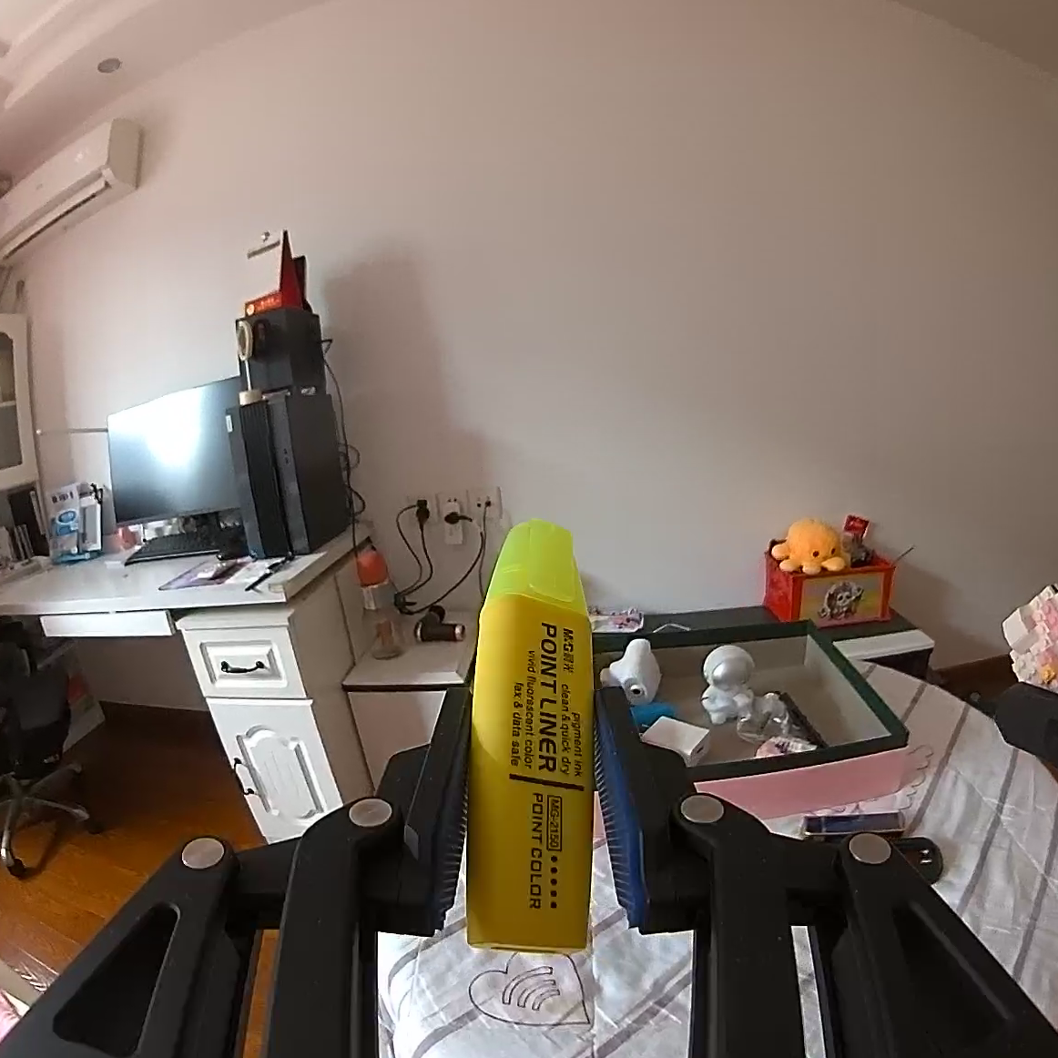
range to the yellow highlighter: 9 cm
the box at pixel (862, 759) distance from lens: 34 cm
